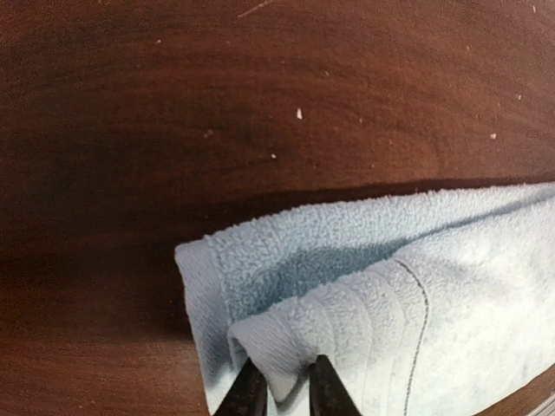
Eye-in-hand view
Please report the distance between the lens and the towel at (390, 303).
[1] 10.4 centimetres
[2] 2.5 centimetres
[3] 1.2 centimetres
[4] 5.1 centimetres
1

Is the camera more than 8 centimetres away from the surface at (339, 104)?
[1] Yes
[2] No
1

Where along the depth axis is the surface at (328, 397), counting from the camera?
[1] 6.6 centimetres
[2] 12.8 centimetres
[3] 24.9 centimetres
1

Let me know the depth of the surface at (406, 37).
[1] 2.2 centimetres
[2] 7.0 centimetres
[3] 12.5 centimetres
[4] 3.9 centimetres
3

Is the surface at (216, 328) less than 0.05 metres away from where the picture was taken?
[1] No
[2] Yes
1

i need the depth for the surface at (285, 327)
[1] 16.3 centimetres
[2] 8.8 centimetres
2

